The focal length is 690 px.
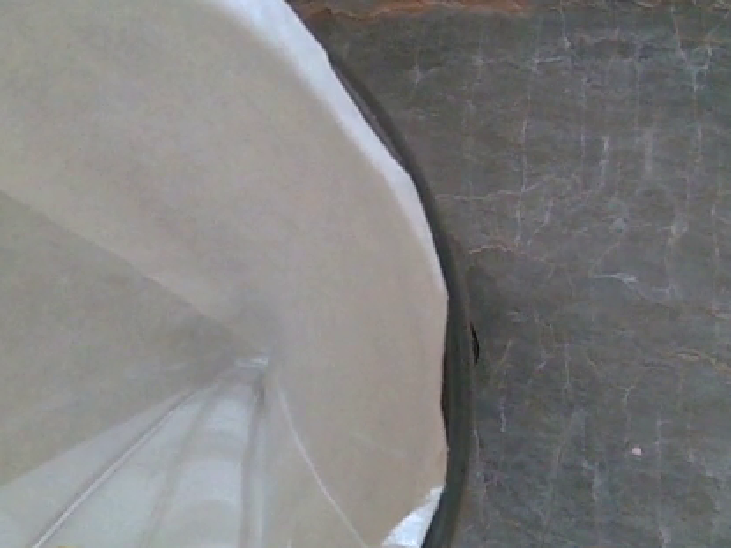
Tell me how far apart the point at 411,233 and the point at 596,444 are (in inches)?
7.43

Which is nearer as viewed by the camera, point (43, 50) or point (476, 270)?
point (43, 50)

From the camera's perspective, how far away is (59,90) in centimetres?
9.0

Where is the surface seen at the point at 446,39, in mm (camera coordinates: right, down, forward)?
(28, -81, 248)

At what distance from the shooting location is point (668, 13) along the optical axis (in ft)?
0.765

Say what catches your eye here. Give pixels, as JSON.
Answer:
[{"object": "coffee filter", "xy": [108, 259]}]

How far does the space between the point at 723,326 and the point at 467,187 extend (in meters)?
0.093

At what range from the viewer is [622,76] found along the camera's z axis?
23.5cm

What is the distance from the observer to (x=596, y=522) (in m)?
0.227

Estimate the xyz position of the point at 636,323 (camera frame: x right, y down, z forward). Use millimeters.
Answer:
(88, 17, 229)

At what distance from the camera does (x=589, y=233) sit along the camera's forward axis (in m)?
0.234

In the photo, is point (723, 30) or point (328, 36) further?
point (328, 36)

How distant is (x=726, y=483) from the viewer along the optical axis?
0.723 ft

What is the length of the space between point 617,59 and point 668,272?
72mm

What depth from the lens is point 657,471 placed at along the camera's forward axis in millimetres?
225

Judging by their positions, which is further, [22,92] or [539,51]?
[539,51]

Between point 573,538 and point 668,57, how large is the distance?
16.1 centimetres

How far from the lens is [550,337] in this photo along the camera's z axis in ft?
0.768
